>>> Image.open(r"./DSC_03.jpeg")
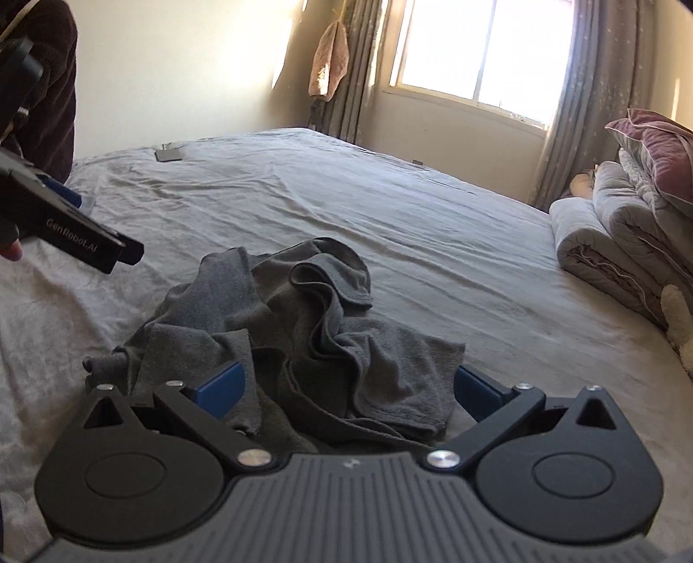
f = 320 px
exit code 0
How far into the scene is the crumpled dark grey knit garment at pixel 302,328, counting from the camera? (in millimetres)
249 mm.
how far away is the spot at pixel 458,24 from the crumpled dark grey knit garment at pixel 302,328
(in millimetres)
2869 mm.
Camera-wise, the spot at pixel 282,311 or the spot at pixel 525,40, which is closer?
The spot at pixel 282,311.
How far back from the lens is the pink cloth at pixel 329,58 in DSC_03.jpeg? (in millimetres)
2043 mm.
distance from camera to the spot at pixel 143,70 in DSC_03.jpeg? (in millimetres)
1168 mm.
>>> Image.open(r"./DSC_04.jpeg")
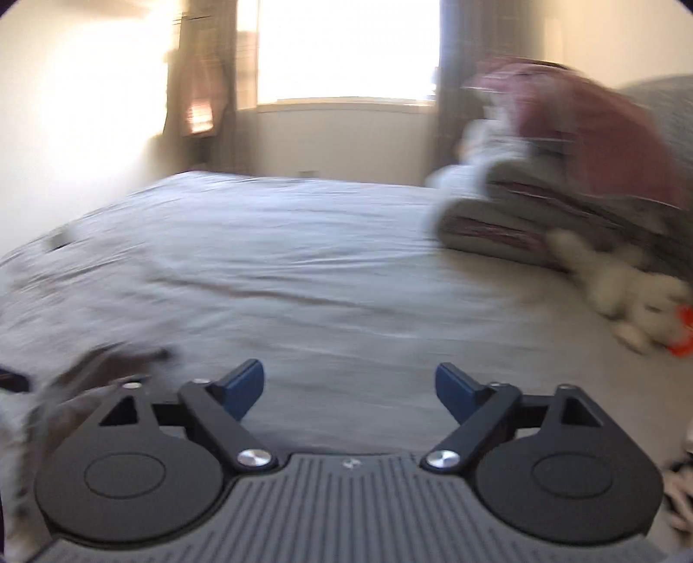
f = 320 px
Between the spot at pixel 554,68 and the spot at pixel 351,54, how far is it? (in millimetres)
2220 mm.
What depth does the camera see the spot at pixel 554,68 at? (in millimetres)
433 mm.
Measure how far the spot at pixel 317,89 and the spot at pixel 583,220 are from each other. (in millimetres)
2380 mm.
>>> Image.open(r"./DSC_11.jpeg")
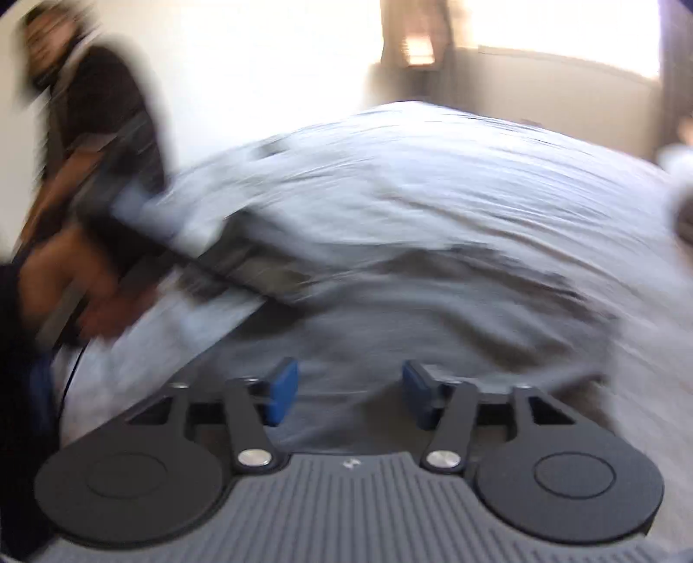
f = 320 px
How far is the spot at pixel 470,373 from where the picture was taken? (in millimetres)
237 mm.
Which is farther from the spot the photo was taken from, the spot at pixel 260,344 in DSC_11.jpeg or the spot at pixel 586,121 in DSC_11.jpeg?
The spot at pixel 586,121 in DSC_11.jpeg.
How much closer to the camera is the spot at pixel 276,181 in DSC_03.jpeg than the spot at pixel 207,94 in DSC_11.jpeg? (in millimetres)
703 mm.
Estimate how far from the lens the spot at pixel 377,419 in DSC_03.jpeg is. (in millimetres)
223 mm.
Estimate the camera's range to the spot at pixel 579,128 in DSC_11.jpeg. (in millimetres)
1628 mm.
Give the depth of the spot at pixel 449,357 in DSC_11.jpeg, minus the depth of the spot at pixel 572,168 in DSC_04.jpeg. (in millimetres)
-229 mm.
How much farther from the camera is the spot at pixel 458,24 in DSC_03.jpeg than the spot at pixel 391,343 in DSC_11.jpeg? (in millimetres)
1586 mm.
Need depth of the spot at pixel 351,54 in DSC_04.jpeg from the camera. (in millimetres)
2090 mm.
